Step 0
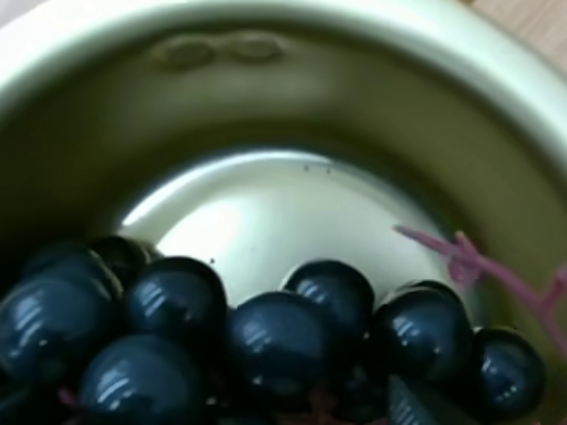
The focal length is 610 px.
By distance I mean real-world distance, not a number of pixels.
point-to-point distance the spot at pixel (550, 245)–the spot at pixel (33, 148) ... 0.112 metres.
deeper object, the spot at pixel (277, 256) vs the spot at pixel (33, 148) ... The spot at pixel (277, 256).
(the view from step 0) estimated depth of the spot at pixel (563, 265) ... 0.124 metres.
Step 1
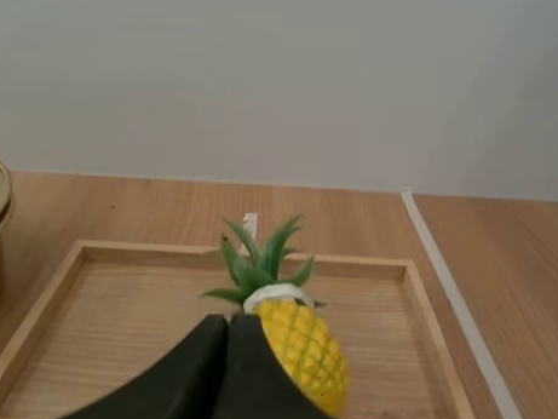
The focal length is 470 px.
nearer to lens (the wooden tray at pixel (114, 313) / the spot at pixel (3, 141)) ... The wooden tray at pixel (114, 313).
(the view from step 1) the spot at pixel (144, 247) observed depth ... 0.358 metres.
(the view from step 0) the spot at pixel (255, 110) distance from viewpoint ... 0.155 metres.
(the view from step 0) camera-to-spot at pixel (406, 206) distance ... 0.172 metres.
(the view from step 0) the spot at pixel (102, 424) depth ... 0.092 metres.
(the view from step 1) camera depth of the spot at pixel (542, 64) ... 0.440 metres.
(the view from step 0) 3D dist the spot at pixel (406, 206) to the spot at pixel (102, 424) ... 0.107 metres.
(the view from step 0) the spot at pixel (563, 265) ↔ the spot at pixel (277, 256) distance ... 0.078 metres.
